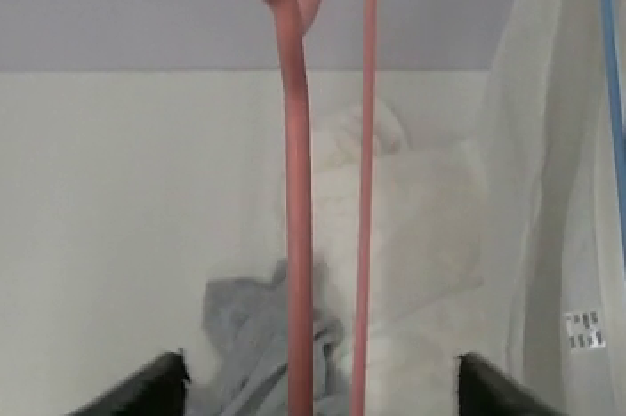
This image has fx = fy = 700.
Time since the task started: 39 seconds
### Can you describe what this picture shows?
Two reddish-pink cord-like strips run vertically in front of a pale surface with grey and white cloth on it, with whitish material and a blue strip at the right and dark gripper fingers at the bottom.

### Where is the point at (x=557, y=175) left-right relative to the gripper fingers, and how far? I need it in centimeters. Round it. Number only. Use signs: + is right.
10

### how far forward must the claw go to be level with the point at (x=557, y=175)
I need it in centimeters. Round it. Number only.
13

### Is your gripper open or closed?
My gripper is open, with its fingers apart.

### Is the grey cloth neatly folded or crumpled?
Crumpled

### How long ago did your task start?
39 seconds ago

